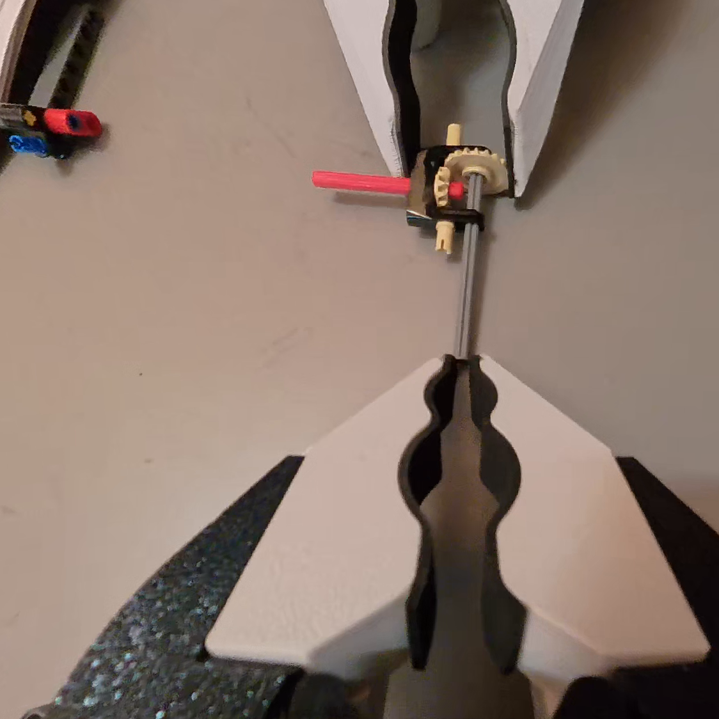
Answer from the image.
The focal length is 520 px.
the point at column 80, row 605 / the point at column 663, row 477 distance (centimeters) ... 16.7
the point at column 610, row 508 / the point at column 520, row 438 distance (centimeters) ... 2.3
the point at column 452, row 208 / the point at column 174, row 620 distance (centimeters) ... 13.8
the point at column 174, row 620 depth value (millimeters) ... 70
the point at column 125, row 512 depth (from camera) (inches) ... 6.4
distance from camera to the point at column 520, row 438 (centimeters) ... 9.6
